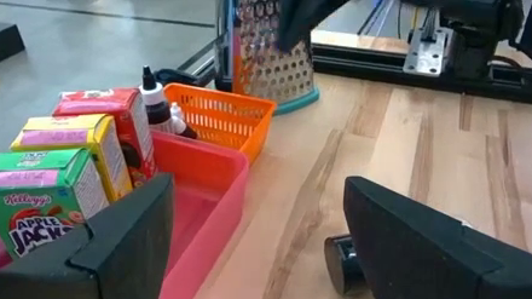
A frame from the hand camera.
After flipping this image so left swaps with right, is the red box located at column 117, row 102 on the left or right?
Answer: right
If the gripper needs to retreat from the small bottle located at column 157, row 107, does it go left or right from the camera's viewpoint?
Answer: right
